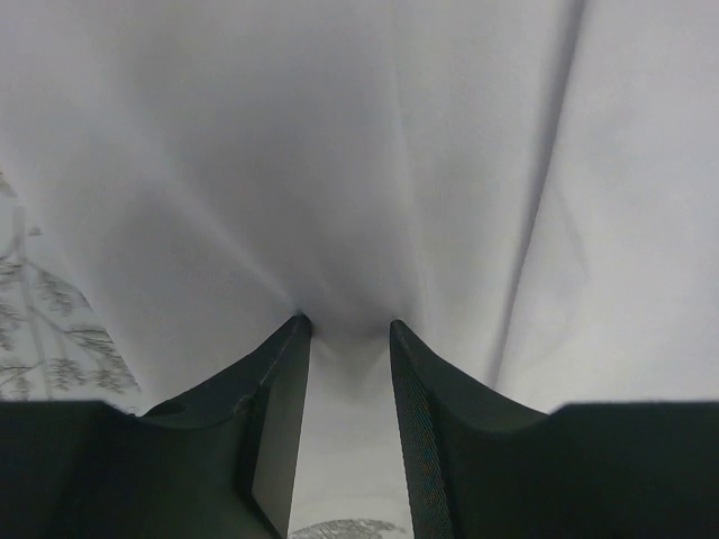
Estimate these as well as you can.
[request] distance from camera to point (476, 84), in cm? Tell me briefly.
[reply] 10.6 cm or so.
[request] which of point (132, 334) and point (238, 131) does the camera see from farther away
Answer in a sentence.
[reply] It's point (132, 334).
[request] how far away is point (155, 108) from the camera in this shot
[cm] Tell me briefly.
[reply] 10.7 cm or so.
